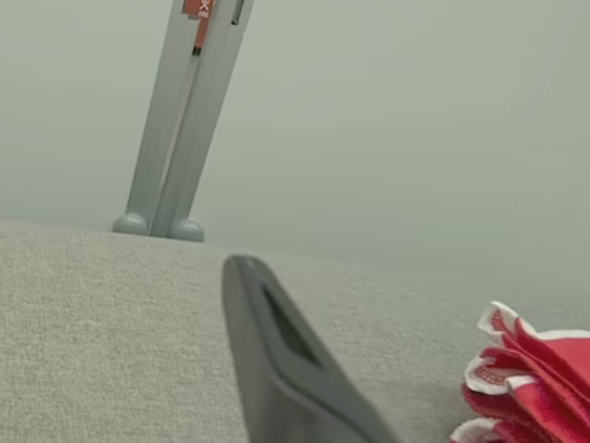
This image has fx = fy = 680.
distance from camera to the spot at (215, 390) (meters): 0.32
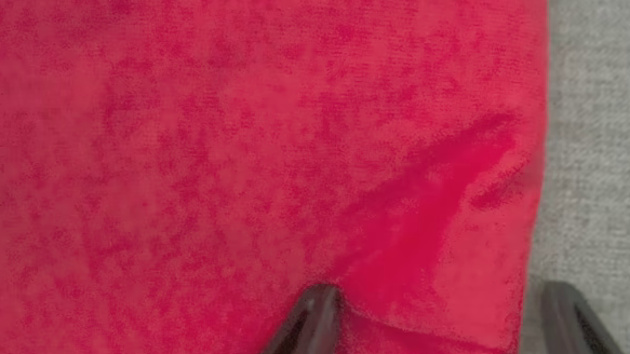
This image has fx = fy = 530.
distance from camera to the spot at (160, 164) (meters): 0.12
